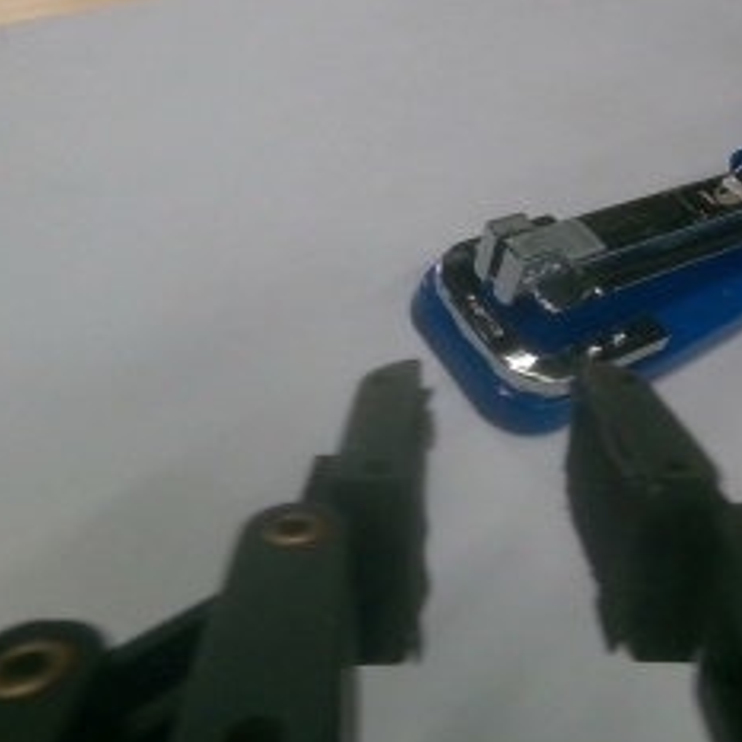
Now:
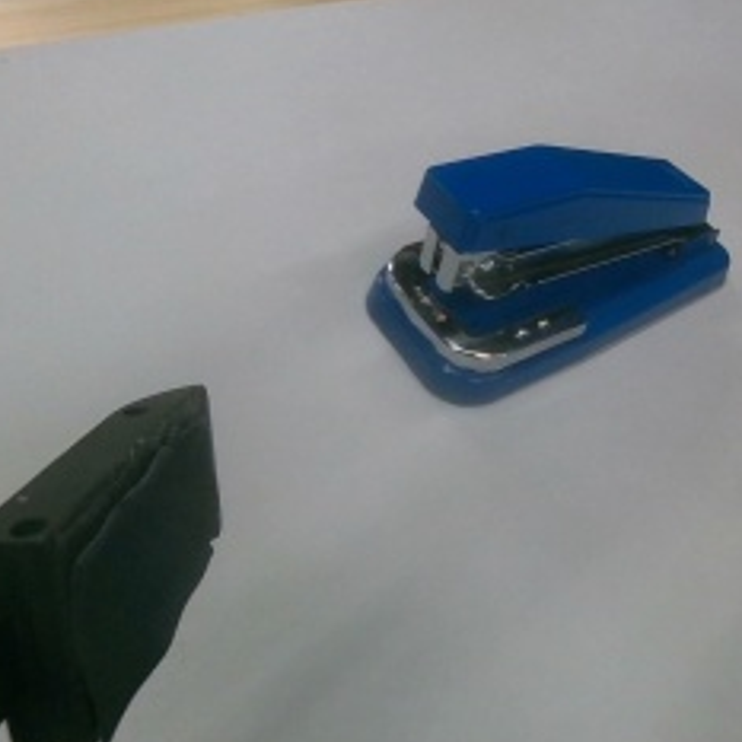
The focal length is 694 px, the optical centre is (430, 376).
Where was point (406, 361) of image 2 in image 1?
[457, 381]
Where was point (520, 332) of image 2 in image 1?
[592, 349]
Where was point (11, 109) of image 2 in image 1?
[13, 92]
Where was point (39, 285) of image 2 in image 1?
[39, 295]
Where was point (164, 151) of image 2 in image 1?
[181, 135]
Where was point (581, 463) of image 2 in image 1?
hidden
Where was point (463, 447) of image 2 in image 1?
[526, 487]
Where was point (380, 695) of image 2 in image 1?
out of view
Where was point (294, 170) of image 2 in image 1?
[326, 154]
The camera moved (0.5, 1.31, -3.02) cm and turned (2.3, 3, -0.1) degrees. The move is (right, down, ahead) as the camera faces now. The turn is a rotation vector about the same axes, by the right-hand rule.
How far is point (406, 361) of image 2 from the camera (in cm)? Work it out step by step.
In image 1: (457, 381)
Lens distortion: small
Without the rotation = (457, 381) rotated by (-2.3, -3, 0.1) degrees = (421, 409)
Shift in y = 409 - 361 = 48 px
Pixels from centre = 409 - 376 = 33 px
Depth = (focal length * move down - pixels from centre * move ahead) / shift = (694 * 1.31 - 33 * (-3.02)) / 48 = (909.14 - (-99.66)) / 48 = 1008.8 / 48 = 21.0 cm
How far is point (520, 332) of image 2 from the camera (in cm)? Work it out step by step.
In image 1: (592, 349)
Lens distortion: small
Without the rotation = (592, 349) rotated by (-2.3, -3, 0.1) degrees = (554, 377)
Shift in y = 377 - 332 = 45 px
Pixels from centre = 377 - 376 = 1 px
Depth = (focal length * move down - pixels from centre * move ahead) / shift = (694 * 1.31 - 1 * (-3.02)) / 45 = (909.14 - (-3.02)) / 45 = 912.16 / 45 = 20.3 cm
